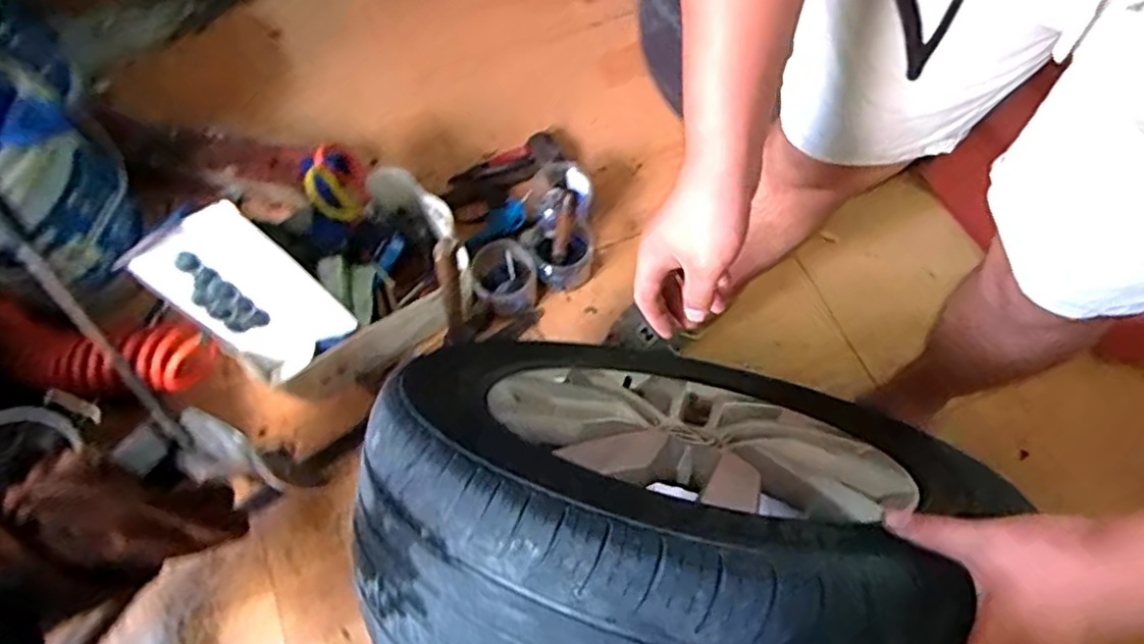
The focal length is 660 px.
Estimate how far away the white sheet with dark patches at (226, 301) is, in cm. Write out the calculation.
Endpoints: (162, 225), (313, 359)
Actual size ≈ 28.2 cm
Size in pixels = √((313 − 162)² + (359 − 225)²) = 202 px
Depth = focal length × actual size / size in pixels = 660 × 28.2 / 202 = 92.1 cm
